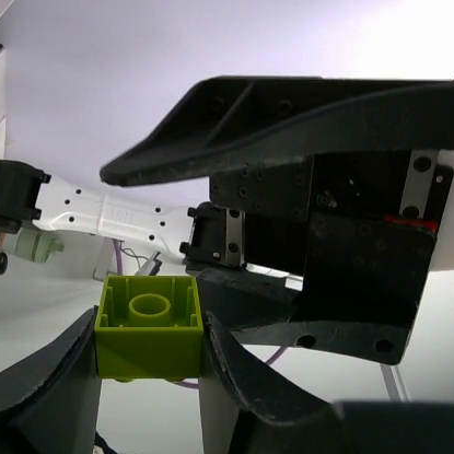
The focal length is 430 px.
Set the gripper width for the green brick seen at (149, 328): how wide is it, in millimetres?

31 millimetres

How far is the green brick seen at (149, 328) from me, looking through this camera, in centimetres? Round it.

12 centimetres

